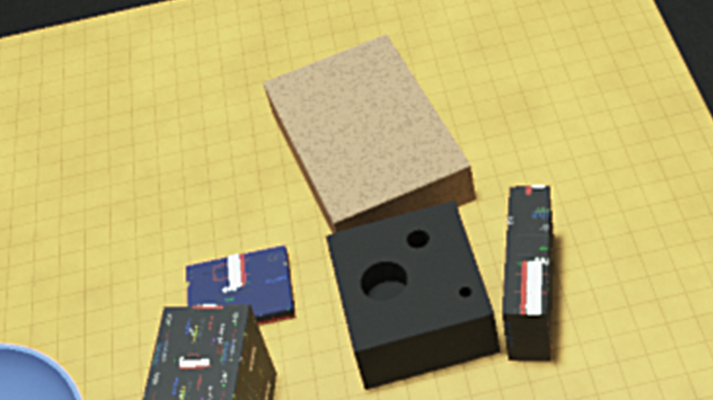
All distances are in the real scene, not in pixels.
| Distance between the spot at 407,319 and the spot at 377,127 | 8 inches |
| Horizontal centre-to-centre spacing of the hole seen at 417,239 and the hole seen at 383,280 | 2 inches |
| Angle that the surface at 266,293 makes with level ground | 0° |
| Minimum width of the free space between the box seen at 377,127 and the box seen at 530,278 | 2 inches |
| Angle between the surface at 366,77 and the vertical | 90° |
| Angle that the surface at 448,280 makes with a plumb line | 90° |
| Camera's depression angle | 49° |
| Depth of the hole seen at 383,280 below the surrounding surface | 1 inch |
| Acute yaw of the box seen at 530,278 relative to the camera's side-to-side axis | 83° |
